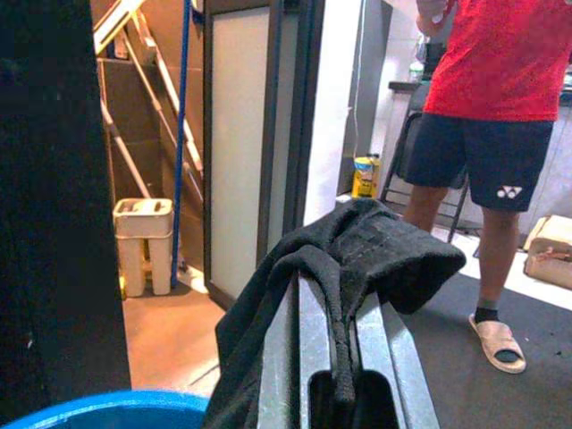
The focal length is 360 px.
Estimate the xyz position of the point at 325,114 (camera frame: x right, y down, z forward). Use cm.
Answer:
(12.5, -29.8, 111.7)

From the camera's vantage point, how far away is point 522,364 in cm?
105.8

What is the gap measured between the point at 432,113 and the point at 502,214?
0.38m

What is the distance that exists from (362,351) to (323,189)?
1.15 metres

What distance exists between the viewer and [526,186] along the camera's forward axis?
102.2cm

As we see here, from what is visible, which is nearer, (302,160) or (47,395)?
(47,395)

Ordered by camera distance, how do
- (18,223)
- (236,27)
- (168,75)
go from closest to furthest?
(18,223) < (236,27) < (168,75)

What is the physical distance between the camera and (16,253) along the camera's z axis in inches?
12.64

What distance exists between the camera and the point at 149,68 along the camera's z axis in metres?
1.37

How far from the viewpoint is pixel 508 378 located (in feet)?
3.38

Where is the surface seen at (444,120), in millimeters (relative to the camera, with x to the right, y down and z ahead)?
(486, -279, 1100)

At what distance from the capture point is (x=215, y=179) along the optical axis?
1.19 m

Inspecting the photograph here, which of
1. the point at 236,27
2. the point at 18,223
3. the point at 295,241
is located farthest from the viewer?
the point at 236,27

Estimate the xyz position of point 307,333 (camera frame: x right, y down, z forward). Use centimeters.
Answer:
(0.5, 2.5, 7.3)

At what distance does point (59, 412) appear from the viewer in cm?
27.0

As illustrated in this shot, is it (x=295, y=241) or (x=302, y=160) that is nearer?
(x=295, y=241)

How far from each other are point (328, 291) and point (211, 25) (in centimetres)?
116.4

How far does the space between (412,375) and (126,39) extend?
154.6 cm

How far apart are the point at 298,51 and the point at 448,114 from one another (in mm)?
489

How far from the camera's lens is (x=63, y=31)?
30.9 cm

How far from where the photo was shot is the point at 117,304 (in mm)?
426

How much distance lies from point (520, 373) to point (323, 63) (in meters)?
1.06

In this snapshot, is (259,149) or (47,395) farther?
(259,149)
